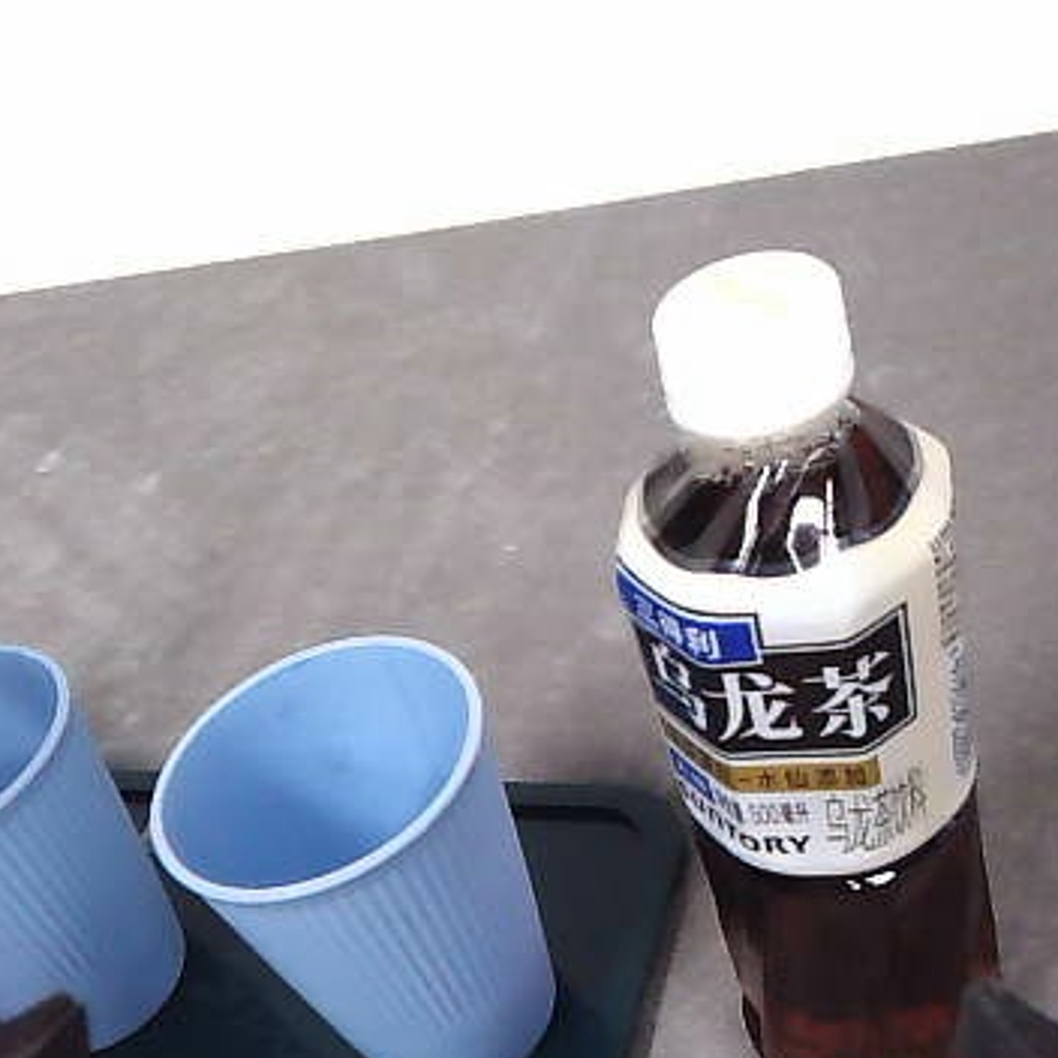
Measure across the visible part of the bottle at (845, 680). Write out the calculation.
Real size ≈ 5.5 cm
Opposite edges: (655, 699), (963, 669)
Size in pixels = √((963 - 655)² + (699 - 669)²) = 309 px
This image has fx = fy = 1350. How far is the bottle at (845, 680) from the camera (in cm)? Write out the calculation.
Distance from the camera = focal length × real size / size in pixels = 1350 × 5.5 / 309 = 24.0 cm
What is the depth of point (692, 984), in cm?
37.3
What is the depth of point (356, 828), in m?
0.373
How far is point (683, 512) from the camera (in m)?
0.232
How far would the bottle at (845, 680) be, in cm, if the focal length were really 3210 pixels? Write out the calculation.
Distance from the camera = focal length × real size / size in pixels = 3210 × 5.5 / 309 = 57.1 cm
